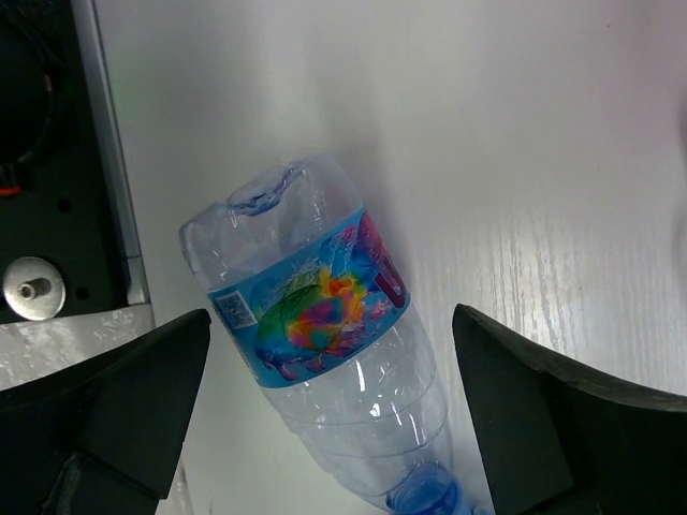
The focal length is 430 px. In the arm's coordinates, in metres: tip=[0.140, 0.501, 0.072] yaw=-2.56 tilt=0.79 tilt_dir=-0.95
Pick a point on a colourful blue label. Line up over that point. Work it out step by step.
Colourful blue label: at (322, 322)
Going straight down, the gripper lands at: (330, 315)
Error right in the image: about -0.001 m
Error up in the image: about 0.002 m
Image right, in the arm's axes = (cos(yaw), sin(yaw)) = (cos(-2.56), sin(-2.56)) = (-0.836, -0.549)
Image up, in the arm's axes = (-sin(yaw), cos(yaw)) = (0.549, -0.836)
Move = error right * image right + error up * image up = -0.001 * (-0.836, -0.549) + 0.002 * (0.549, -0.836) = (0.002, -0.001) m
Target = tip + move = (0.140, 0.501) + (0.002, -0.001) = (0.142, 0.500) m
Length of the move = sqrt(0.002^2 + (-0.001)^2) = 0.002 m
Lined up already (within 0.02 m)? 0.002 < 0.02, so yes
